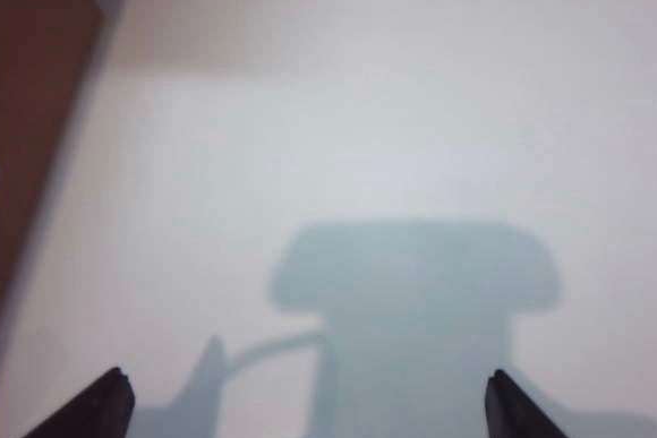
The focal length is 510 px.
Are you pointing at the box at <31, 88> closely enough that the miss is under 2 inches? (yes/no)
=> no
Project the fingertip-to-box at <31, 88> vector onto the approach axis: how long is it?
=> 3 inches
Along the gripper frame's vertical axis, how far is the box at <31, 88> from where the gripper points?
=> 1 inch up
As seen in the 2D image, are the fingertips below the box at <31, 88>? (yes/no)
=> yes
